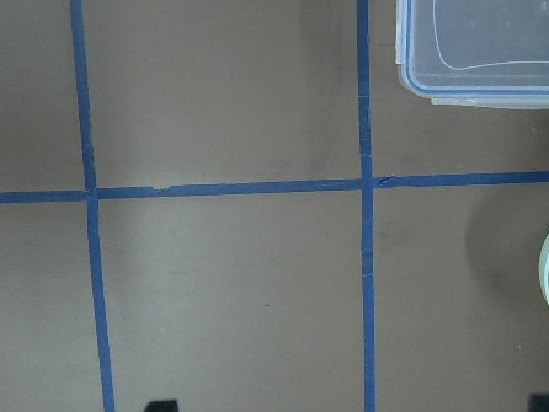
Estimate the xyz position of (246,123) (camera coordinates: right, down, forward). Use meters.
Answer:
(-0.024, -0.072, 0.500)

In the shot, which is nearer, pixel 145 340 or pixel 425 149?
pixel 425 149

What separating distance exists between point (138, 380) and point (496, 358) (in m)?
0.335

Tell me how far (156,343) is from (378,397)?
213mm

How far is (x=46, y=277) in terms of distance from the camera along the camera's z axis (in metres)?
0.530

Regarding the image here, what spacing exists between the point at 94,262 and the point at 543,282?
389 millimetres

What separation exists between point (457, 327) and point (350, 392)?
117 mm

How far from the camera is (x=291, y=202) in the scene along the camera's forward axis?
51.0 cm

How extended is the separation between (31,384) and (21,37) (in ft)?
1.030

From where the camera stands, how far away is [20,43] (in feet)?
1.635

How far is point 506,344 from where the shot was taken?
522mm

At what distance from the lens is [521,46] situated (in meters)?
0.415

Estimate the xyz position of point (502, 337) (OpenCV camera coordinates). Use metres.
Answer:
(0.212, 0.122, 0.521)

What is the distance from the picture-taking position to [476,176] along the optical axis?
0.499 m

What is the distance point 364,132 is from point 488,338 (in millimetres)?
224

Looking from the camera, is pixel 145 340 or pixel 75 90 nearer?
pixel 75 90

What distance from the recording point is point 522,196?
1.642ft

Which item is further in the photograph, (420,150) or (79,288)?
(79,288)

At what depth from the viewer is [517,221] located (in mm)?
504

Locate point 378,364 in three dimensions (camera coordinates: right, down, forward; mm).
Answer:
(97, 148, 530)

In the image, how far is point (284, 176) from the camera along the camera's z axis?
19.92 inches
